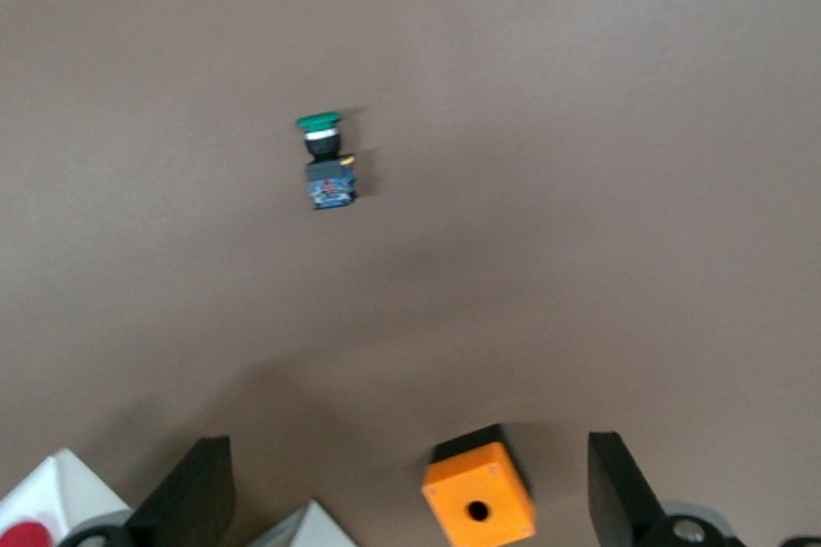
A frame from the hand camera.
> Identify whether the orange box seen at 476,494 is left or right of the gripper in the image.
right
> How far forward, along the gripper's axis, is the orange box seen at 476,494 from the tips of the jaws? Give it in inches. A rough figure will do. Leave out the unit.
13
